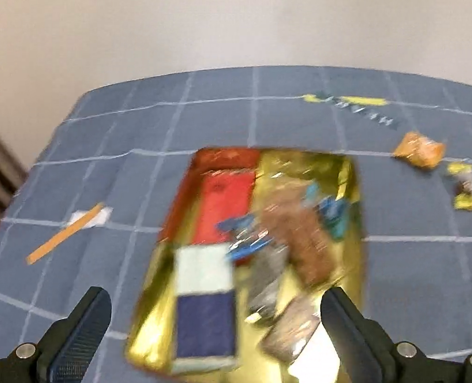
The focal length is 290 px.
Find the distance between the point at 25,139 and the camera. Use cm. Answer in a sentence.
Looking through the camera, the point at 25,139 is about 75.1 cm away.

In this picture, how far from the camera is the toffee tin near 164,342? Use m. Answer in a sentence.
From the lens, the toffee tin near 164,342 is about 0.233 m away.

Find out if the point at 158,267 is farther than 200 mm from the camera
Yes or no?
yes

